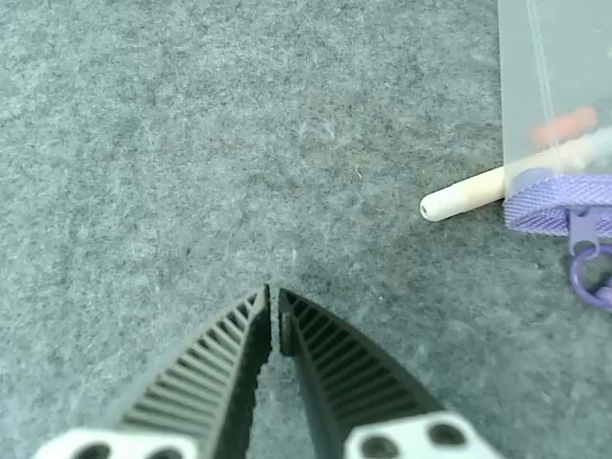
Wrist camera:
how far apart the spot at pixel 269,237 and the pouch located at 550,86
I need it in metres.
0.124 metres
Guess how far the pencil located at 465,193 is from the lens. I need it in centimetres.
16.2 centimetres
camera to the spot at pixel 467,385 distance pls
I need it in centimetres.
15.1 centimetres
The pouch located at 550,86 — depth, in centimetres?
16.9 centimetres
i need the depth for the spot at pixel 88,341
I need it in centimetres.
15.8 centimetres
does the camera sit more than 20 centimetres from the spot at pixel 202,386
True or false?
false
